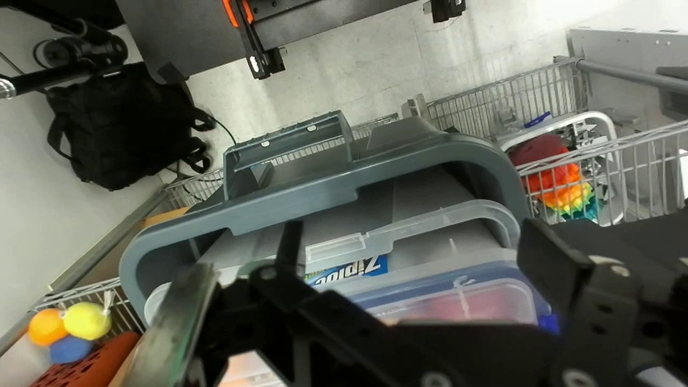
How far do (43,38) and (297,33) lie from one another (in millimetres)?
911

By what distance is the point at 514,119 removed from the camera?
1143 millimetres

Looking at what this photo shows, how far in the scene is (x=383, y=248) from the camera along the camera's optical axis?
14.51 inches

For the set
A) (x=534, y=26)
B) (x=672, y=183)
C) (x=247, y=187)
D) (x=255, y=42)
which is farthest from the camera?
(x=534, y=26)

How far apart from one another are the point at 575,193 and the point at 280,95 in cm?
88.5

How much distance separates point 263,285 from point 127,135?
1.076m

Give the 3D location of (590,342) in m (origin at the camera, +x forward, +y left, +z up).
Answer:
(0.077, -0.048, -0.029)

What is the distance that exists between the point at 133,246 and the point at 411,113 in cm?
75.1

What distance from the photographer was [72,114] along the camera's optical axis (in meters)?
0.950

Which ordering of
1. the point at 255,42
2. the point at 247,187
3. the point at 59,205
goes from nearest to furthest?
1. the point at 247,187
2. the point at 255,42
3. the point at 59,205

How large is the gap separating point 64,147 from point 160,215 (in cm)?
34.6

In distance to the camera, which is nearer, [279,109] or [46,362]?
[46,362]

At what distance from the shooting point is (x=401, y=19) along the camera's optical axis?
46.69 inches

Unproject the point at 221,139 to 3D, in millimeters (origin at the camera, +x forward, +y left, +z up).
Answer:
(1334, 412, 183)

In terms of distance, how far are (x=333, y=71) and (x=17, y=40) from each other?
32.09 inches

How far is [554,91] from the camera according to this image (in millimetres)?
1185

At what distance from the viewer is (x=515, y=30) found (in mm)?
1179

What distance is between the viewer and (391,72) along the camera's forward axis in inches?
48.91

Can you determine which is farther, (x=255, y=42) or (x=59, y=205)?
(x=59, y=205)

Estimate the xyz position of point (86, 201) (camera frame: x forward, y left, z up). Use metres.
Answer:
(1.040, 0.677, -0.022)

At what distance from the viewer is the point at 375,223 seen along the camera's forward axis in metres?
0.414

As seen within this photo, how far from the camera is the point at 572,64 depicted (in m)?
1.127

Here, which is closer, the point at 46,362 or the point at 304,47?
the point at 46,362
